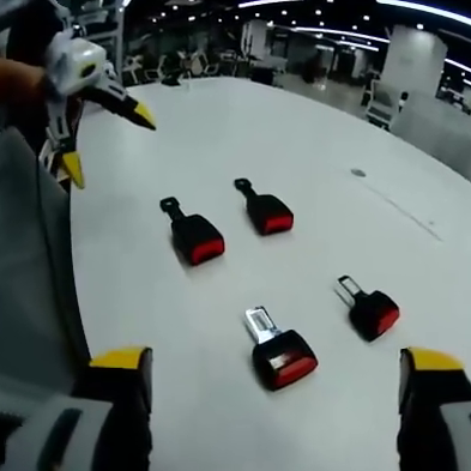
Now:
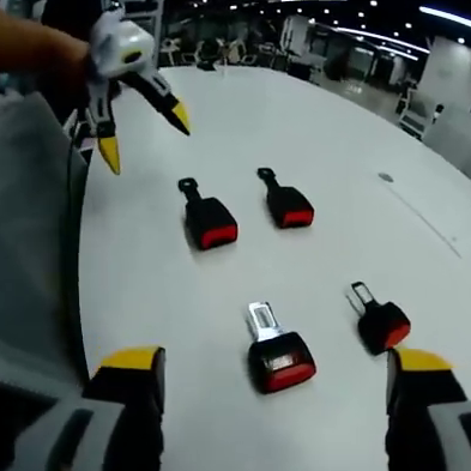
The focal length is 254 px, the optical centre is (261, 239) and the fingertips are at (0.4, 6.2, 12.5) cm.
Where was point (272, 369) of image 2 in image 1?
[275, 367]
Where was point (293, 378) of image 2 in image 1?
[297, 372]
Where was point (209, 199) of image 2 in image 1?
[192, 216]
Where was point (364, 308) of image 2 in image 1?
[353, 299]
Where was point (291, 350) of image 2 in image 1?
[290, 347]
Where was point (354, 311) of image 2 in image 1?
[343, 303]
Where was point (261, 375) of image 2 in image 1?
[268, 374]
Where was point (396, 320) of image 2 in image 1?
[385, 307]
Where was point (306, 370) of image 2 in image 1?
[308, 364]
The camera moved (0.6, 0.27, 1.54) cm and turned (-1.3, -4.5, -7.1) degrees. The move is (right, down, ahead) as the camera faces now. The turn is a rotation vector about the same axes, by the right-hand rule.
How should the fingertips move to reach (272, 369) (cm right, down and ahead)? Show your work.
Same point in image 1: (275, 367)
Lens distortion: too large to triangulate
Estimated depth ~ 18.5 cm
Right of the camera ~ 0.8 cm
Down from the camera ~ 10.4 cm
Offset = (right, down, depth) - fingertips = (0.8, 10.4, 18.5) - (0.4, 6.2, 12.5) = (0.4, 4.2, 6.0) cm
Would the fingertips close on that exact spot? no
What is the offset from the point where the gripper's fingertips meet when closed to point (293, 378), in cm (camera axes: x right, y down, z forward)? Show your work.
Same point in image 1: (297, 372)
Lens distortion: too large to triangulate
Estimated depth ~ 18.6 cm
Right of the camera ~ 2.6 cm
Down from the camera ~ 11.4 cm
Offset = (right, down, depth) - fingertips = (2.6, 11.4, 18.6) - (0.4, 6.2, 12.5) = (2.2, 5.2, 6.1) cm
Would the fingertips close on that exact spot? no
